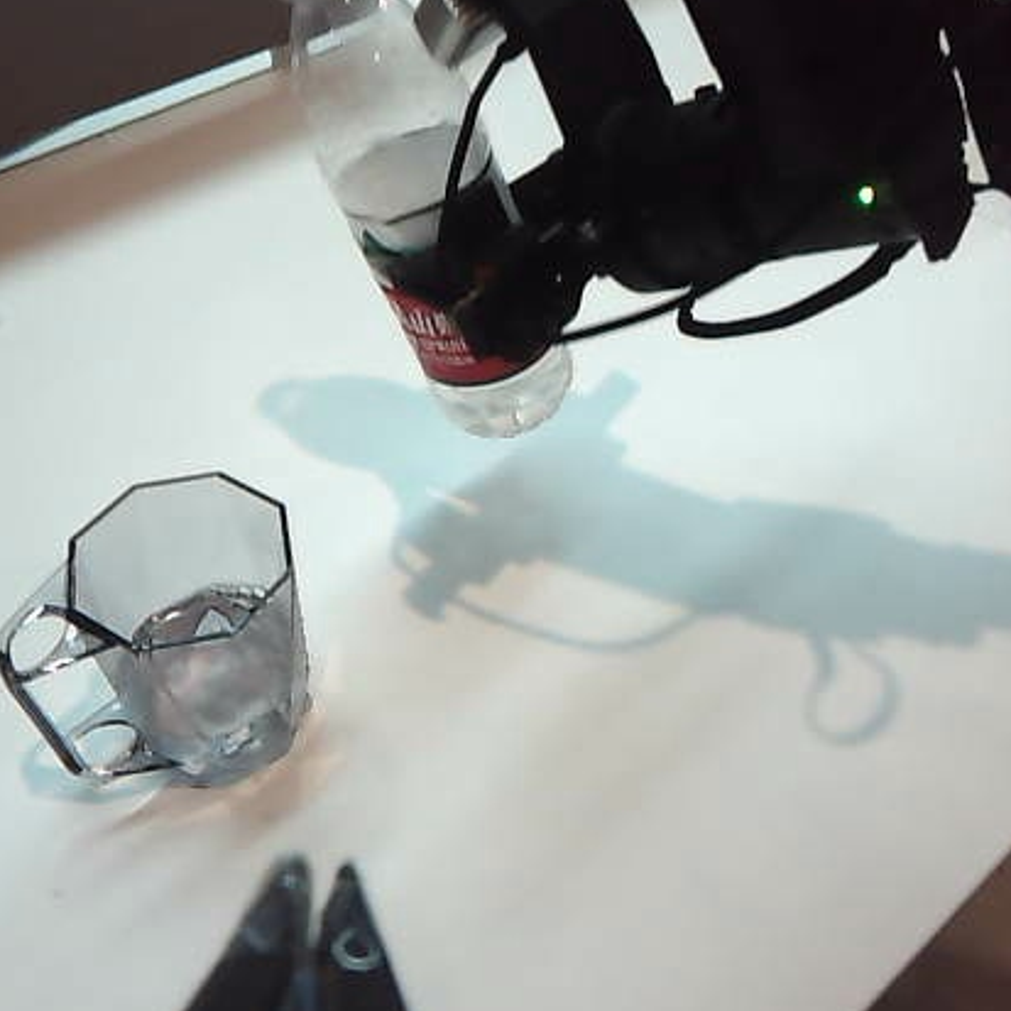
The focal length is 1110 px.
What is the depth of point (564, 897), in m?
0.403
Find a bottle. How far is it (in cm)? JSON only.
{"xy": [383, 104], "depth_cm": 38.0}
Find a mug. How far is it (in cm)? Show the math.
Pixel: (170, 598)
Edge pixels: (126, 492), (168, 773)
Size in the image = sqrt((168 - 126)^2 + (773 - 492)^2) = 284 px
True size: about 11.1 cm
Distance from the camera = focal length * true size / size in the image = 1110 * 11.1 / 284 = 43.4 cm
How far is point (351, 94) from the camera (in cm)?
38.1
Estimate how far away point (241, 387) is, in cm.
60.5
